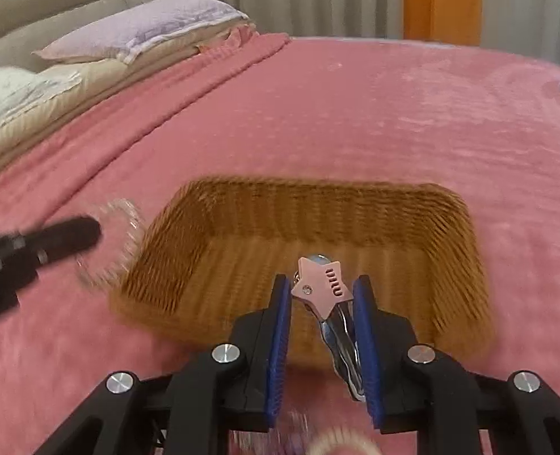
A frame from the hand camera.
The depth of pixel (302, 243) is 14 in.
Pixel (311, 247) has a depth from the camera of 14 in.
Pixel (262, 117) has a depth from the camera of 25 in.
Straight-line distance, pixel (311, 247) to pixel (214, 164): 9 in.
